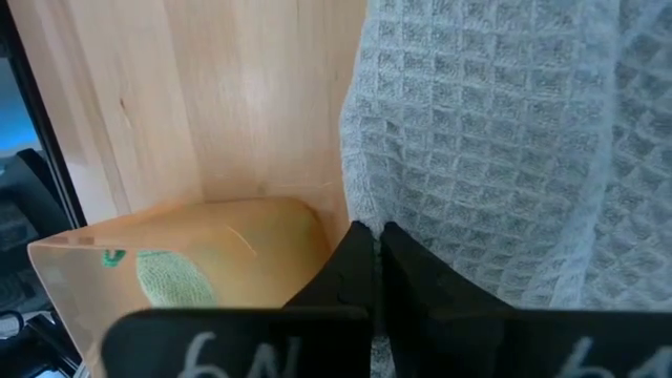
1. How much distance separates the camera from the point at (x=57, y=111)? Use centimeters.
25.9 centimeters
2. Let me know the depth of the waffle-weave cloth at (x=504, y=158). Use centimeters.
9.7 centimeters
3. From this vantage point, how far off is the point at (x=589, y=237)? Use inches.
3.9 inches
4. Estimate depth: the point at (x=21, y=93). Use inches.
10.8 inches
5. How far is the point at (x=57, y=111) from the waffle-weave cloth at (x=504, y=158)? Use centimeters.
31.2 centimeters
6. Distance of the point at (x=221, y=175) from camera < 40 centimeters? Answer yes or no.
Yes
